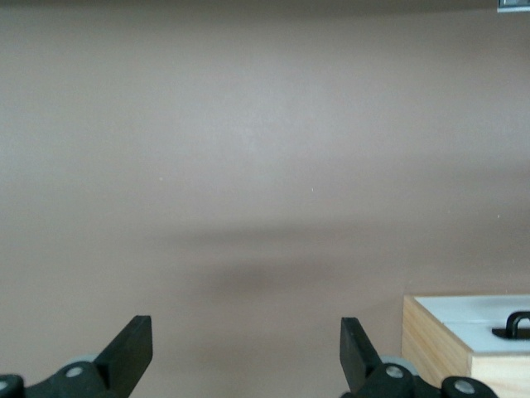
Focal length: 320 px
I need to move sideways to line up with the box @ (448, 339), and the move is 0.27 m to the right.
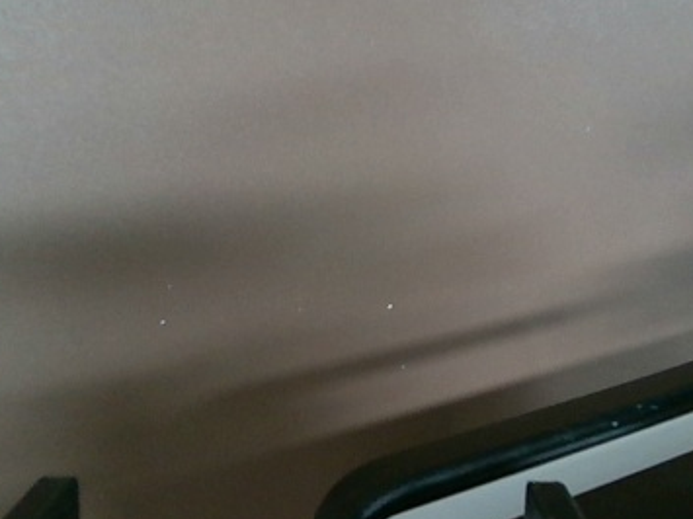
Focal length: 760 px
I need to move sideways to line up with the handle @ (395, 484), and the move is 0.02 m to the right.
